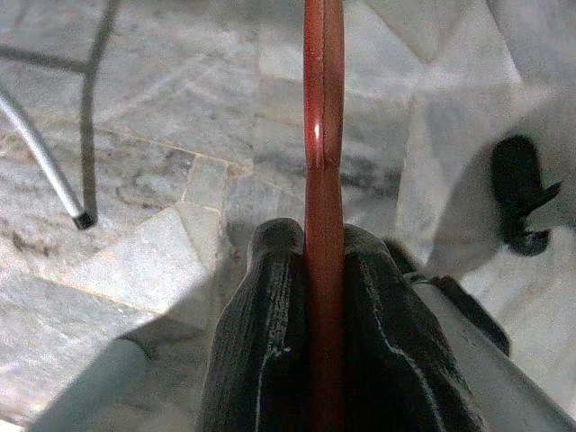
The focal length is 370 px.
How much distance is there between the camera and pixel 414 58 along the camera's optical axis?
2.023ft

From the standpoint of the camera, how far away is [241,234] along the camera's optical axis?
25.68 inches

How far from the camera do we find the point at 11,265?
27.09 inches

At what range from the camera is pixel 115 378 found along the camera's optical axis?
22.80 inches

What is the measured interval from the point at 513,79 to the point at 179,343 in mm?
745

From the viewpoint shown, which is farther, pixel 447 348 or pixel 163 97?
pixel 163 97

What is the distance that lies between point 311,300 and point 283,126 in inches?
23.31

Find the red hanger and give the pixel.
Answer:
(323, 135)

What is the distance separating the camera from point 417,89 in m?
0.620

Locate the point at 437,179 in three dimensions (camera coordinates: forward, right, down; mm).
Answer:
(628, 252, -61)

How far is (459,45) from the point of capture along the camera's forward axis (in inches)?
24.03

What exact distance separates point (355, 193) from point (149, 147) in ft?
1.233

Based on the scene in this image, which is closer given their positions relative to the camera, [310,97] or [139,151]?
[310,97]

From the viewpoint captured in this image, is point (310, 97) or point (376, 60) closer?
point (310, 97)

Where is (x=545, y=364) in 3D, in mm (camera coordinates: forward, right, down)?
(648, 453, 267)

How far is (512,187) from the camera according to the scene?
1.989 feet

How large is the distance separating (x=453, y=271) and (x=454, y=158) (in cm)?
19.6

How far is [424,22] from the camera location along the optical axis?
0.612 meters
